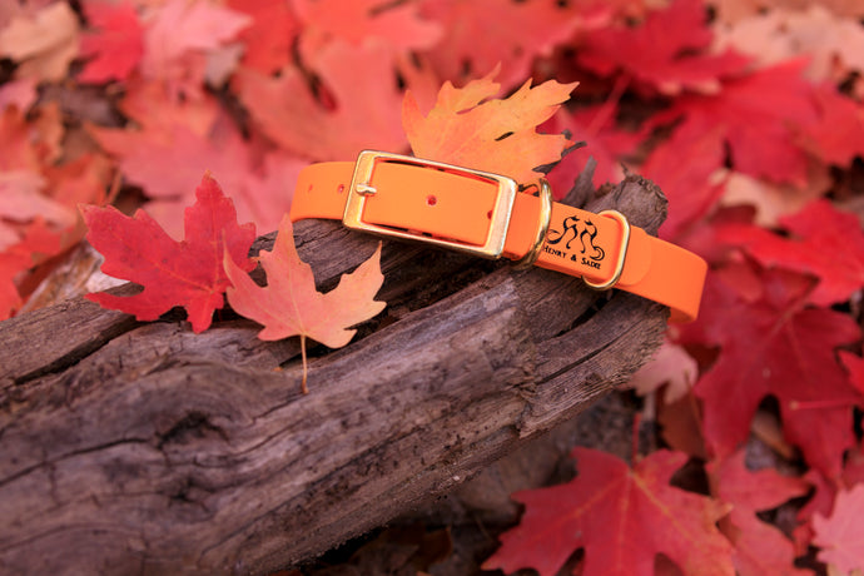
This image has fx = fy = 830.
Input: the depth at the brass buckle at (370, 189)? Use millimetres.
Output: about 259 mm
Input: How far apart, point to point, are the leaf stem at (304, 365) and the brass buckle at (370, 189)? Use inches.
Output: about 2.4 in
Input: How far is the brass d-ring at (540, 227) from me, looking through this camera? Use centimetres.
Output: about 25.5 cm
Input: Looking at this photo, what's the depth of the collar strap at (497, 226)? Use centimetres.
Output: about 25.4 cm
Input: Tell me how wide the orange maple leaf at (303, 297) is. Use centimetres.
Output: about 5.1 cm
